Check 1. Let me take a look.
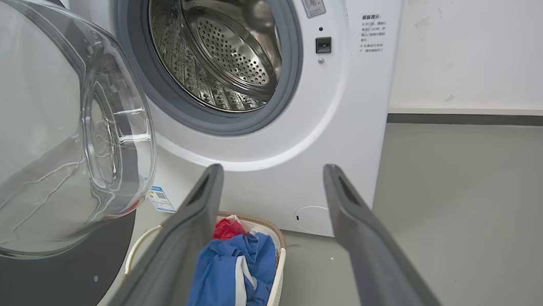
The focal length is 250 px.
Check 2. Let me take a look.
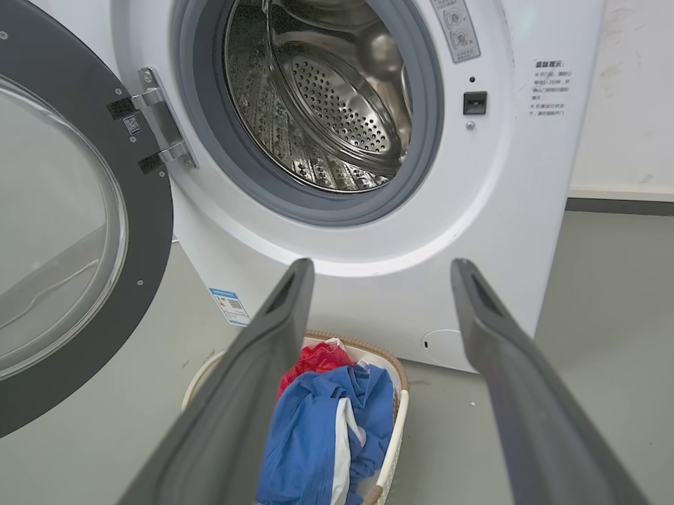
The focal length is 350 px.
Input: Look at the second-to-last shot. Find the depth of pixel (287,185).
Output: 21.5 inches
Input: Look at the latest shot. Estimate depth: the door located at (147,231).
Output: 20.2 inches
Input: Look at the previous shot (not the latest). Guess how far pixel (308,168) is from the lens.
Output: 19.7 inches
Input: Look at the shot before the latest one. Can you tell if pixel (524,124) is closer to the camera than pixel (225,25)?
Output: no
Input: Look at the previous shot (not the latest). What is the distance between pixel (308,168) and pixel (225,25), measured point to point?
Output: 21.0 inches
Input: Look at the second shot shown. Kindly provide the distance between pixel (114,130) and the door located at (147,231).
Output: 5.4 inches
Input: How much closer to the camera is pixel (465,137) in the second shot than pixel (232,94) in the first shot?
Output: 17.9 inches
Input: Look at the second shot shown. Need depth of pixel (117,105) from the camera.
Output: 17.5 inches
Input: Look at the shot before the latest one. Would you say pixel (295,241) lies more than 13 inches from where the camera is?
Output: yes
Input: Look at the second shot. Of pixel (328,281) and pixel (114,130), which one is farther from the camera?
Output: pixel (328,281)
